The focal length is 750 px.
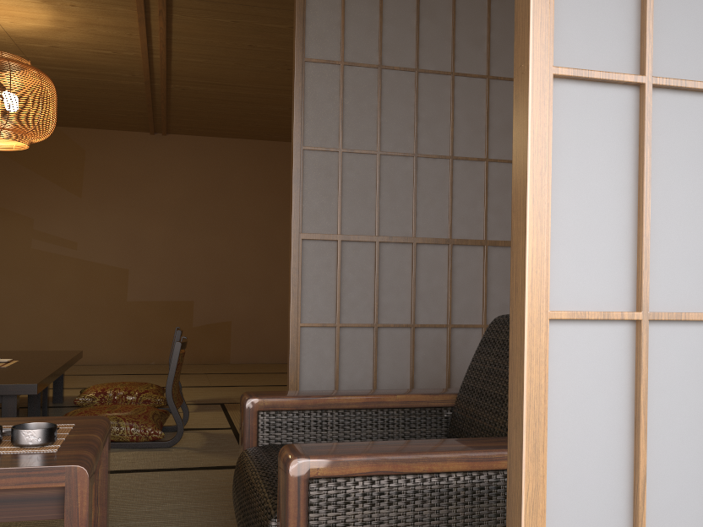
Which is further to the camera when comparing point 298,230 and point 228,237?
point 228,237

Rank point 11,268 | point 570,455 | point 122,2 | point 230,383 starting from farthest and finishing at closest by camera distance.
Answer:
1. point 11,268
2. point 230,383
3. point 122,2
4. point 570,455

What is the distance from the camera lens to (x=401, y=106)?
11.5ft

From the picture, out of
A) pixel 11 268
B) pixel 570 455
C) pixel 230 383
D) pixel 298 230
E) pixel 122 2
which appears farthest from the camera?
pixel 11 268

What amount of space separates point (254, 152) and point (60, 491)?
729 cm

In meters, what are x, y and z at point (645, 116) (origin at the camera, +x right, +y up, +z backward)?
(0.36, 0.18, -0.91)

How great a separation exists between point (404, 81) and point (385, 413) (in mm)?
1833

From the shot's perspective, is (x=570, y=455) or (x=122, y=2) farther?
(x=122, y=2)

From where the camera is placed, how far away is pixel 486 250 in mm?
2646

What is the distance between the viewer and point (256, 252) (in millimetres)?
8385

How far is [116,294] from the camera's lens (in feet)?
26.3

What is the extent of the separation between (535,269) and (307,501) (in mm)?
662

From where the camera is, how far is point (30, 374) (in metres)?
3.91

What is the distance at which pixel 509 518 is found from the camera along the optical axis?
876 millimetres

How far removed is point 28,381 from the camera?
3626 millimetres

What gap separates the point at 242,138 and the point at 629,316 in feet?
25.5

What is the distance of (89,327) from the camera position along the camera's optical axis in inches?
312

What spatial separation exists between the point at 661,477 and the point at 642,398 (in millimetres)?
2797

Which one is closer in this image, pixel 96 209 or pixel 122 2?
pixel 122 2

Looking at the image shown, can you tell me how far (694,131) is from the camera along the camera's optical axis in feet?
11.6

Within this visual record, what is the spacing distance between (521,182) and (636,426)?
1.08ft

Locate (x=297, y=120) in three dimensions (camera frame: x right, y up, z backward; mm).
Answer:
(-180, 473, -2494)

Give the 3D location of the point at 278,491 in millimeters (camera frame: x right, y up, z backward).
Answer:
(-136, -423, -1379)
